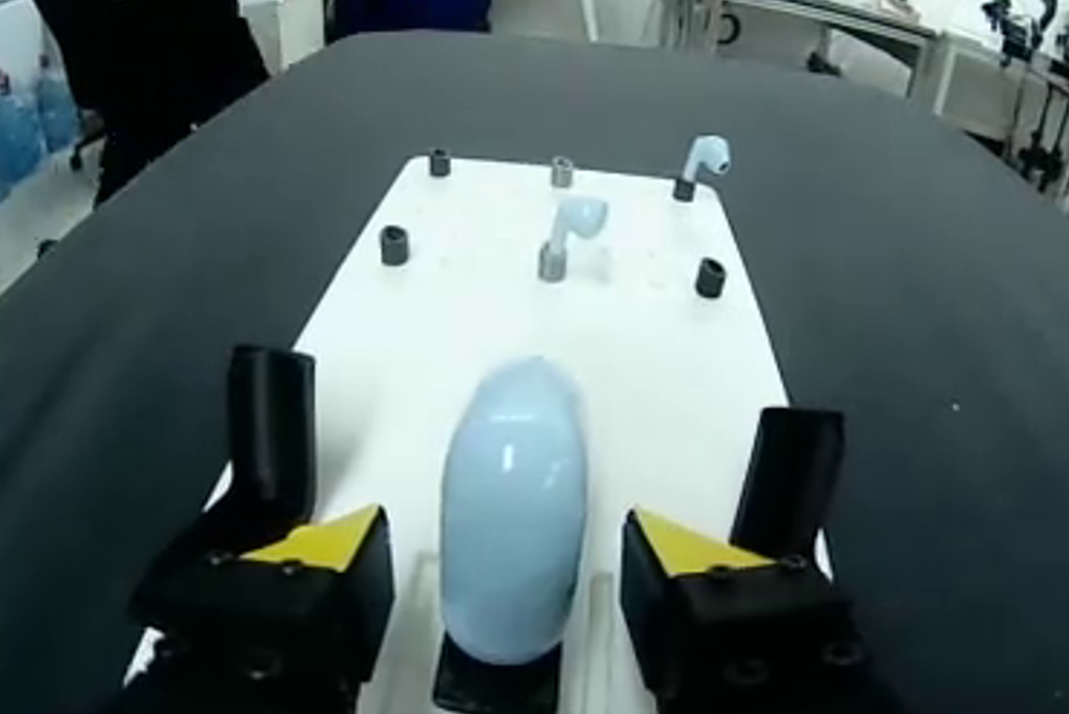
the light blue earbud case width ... 23 mm
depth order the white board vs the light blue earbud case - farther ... The white board
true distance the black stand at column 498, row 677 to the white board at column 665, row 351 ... 130 mm
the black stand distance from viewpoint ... 87 mm
